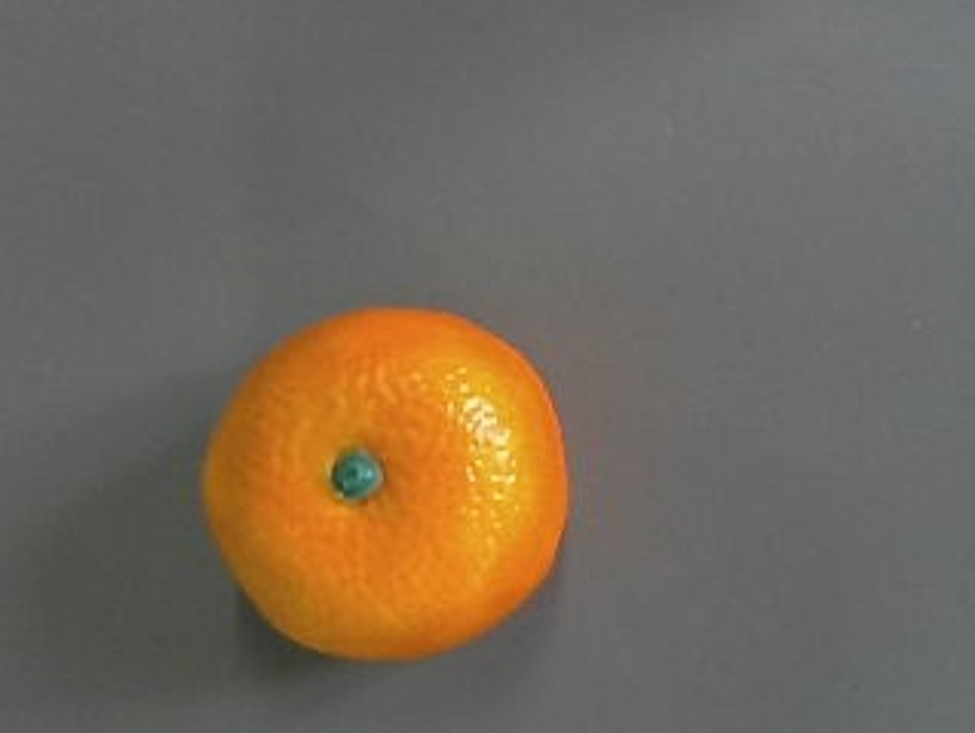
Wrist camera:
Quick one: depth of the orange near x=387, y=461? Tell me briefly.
0.269 metres.

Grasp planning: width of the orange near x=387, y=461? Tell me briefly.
0.071 metres

